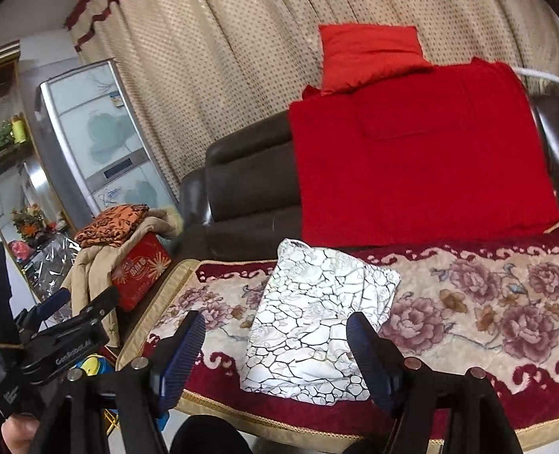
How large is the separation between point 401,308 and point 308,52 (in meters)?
0.961

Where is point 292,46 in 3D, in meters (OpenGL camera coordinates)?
(0.059, 0.754, -0.803)

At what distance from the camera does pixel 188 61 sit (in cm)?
92.7

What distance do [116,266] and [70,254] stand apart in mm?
563

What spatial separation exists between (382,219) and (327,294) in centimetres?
33.8

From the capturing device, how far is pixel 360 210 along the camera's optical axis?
675 millimetres

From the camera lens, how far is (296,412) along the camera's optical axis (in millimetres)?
324

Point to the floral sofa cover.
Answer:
(480, 306)

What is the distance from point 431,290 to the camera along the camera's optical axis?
40.7 cm

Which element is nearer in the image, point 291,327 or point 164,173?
point 291,327

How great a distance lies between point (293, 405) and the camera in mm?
332

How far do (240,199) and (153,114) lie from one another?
2.582 feet

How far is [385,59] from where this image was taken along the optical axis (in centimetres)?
61.9

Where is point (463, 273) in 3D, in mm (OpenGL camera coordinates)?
(397, -91, -403)

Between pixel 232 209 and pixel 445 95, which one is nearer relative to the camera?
pixel 445 95

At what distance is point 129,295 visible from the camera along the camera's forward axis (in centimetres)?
71.3

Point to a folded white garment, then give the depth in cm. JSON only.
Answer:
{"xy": [309, 325], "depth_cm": 35.9}

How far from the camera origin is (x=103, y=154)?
989mm
